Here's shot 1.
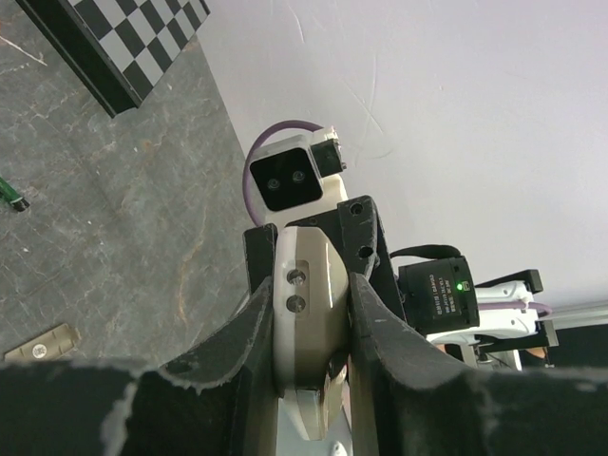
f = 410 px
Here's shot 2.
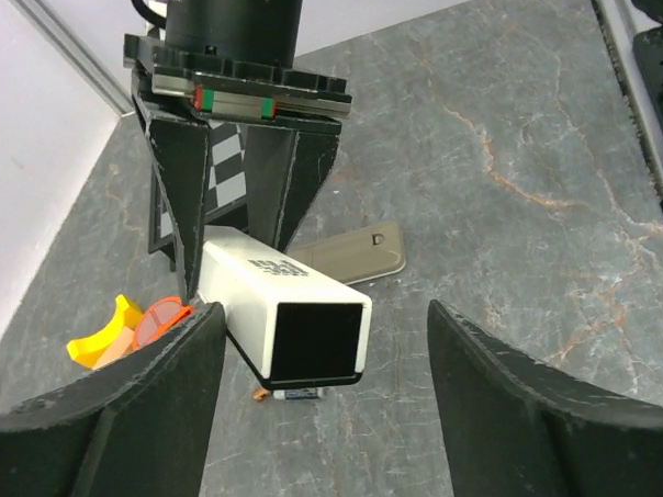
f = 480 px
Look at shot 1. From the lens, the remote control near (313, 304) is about 111 mm away.
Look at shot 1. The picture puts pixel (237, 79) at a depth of 750 mm.
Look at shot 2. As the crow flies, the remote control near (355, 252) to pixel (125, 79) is 618 mm.
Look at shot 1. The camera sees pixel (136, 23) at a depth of 488 mm.
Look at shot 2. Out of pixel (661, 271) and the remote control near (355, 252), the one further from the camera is the remote control near (355, 252).
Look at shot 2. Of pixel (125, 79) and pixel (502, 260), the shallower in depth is pixel (502, 260).
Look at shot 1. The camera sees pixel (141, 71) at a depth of 478 mm.
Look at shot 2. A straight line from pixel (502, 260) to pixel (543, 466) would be 313 mm long.
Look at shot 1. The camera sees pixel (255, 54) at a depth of 727 mm.
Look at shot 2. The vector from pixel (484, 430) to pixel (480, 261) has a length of 292 mm.
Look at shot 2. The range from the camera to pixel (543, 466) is 68 mm.
